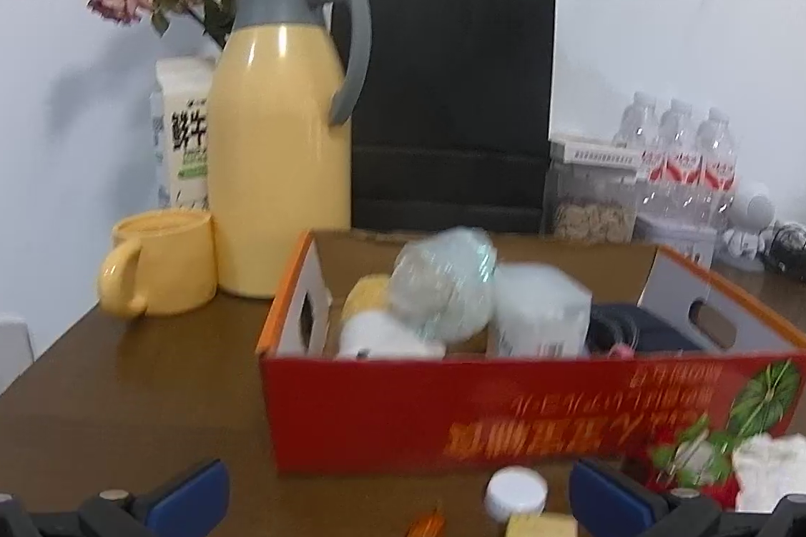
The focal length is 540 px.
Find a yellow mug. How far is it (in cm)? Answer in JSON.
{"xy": [161, 272], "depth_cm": 43.5}
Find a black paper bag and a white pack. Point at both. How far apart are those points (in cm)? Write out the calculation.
Black paper bag: at (453, 103), depth ≈ 56.5 cm
White pack: at (538, 310), depth ≈ 28.1 cm
Difference in the image plane ≈ 24.6 cm
Depth difference = 56.5 - 28.1 = 28.4 cm
Total distance = √(difference in the image plane² + depth difference²) = √(24.6² + 28.4²) = 37.6 cm
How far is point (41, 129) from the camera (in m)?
0.652
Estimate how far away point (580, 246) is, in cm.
46.2
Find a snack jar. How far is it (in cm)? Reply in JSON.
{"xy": [588, 188], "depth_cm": 58.6}
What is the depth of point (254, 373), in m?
0.366
